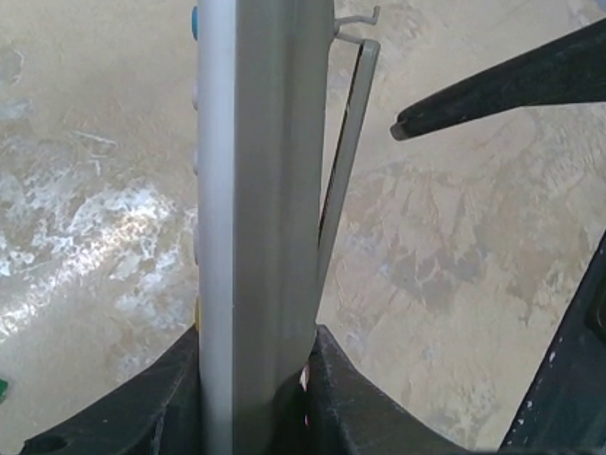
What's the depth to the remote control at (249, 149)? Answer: 8.8 cm
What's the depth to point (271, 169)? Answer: 9.0 cm
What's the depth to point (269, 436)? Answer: 10.3 cm
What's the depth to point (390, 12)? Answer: 42.0 cm
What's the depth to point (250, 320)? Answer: 9.6 cm
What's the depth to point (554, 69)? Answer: 10.0 cm
